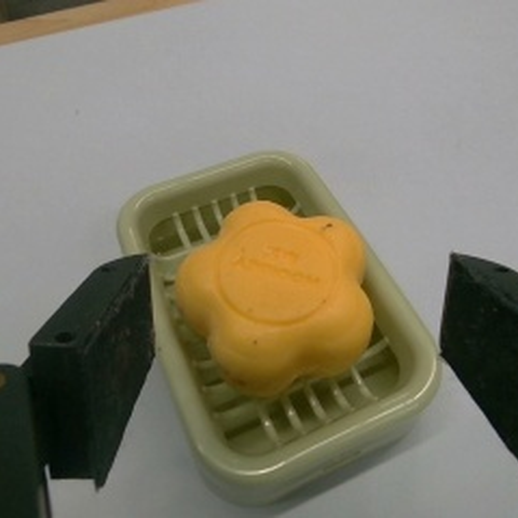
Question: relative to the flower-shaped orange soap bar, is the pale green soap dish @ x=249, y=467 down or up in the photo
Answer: down

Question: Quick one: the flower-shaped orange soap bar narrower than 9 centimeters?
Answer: Yes.

